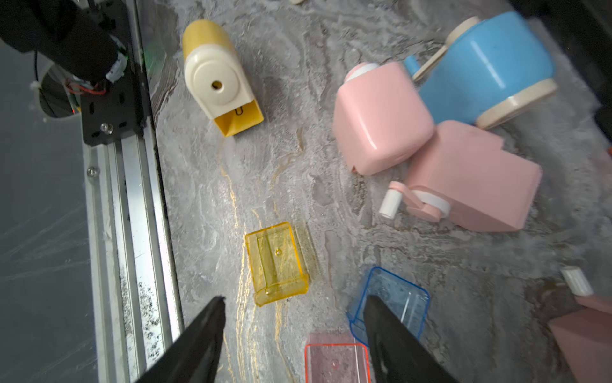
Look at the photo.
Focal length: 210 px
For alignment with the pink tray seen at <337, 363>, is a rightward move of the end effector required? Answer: yes
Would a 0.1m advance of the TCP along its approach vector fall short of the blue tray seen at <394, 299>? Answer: no
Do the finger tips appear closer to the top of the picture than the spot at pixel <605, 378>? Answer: yes
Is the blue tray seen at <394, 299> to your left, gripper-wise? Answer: no
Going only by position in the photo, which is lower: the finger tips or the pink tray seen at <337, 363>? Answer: the pink tray seen at <337, 363>
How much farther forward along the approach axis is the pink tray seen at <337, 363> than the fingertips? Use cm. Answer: 4.6
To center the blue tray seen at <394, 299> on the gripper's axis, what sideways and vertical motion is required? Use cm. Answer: right by 9.0; down by 8.9
